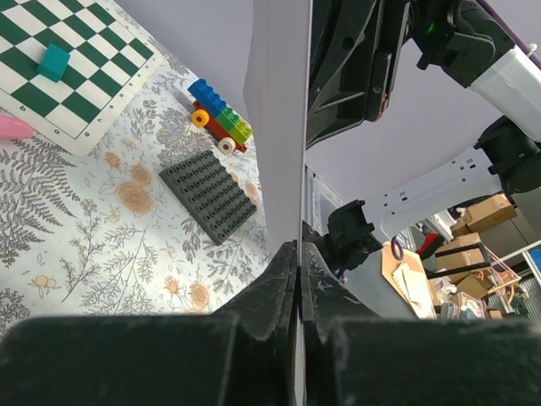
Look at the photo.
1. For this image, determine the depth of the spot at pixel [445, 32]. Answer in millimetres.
312 mm
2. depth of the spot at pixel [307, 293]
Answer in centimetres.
9.2 cm
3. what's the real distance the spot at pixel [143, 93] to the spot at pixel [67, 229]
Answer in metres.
0.285 m
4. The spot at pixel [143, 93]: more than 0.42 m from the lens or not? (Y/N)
Y
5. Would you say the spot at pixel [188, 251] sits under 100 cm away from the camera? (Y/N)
Y
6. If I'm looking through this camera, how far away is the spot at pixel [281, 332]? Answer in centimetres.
6.9 cm
